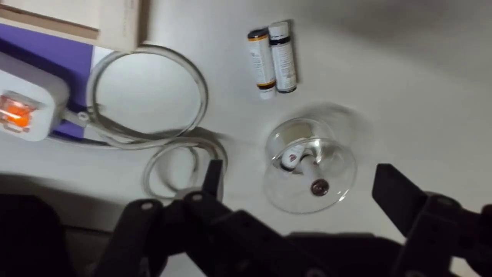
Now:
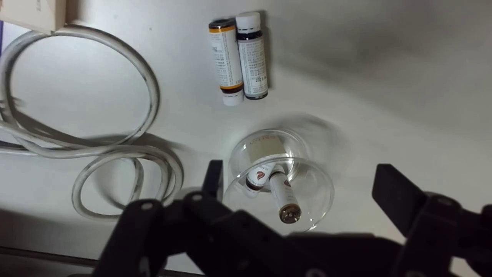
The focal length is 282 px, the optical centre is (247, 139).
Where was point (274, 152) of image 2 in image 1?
[305, 135]
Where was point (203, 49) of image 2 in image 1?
[242, 55]
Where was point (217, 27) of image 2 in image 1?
[255, 36]
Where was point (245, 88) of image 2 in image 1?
[277, 84]
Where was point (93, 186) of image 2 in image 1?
[156, 172]
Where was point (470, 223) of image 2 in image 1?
on the gripper
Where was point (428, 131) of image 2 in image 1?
[442, 112]
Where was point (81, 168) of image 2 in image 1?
[150, 157]
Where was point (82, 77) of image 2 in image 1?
[149, 84]
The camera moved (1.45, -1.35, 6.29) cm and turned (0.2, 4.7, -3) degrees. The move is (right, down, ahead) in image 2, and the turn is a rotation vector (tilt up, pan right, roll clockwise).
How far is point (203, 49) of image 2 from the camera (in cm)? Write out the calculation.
Same point in image 1: (242, 55)
Lens distortion: small
Corrected for the turn = (242, 55) rotated by (-0.2, -4.7, 3) degrees = (223, 55)
Shift in x = 223 - 203 = 20 px
Pixels from centre = 223 - 247 = -24 px
Depth = (focal length * move right - pixels from centre * move ahead) / shift = (282 * 1.45 - (-24) * 6.29) / 20 = (408.9 - (-150.96)) / 20 = 559.86 / 20 = 28.0 cm
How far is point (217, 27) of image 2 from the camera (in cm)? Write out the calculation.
Same point in image 1: (255, 36)
Lens distortion: small
Corrected for the turn = (255, 36) rotated by (-0.2, -4.7, 3) degrees = (237, 37)
Shift in x = 237 - 217 = 20 px
Pixels from centre = 237 - 247 = -10 px
Depth = (focal length * move right - pixels from centre * move ahead) / shift = (282 * 1.45 - (-10) * 6.29) / 20 = (408.9 - (-62.9)) / 20 = 471.8 / 20 = 23.6 cm
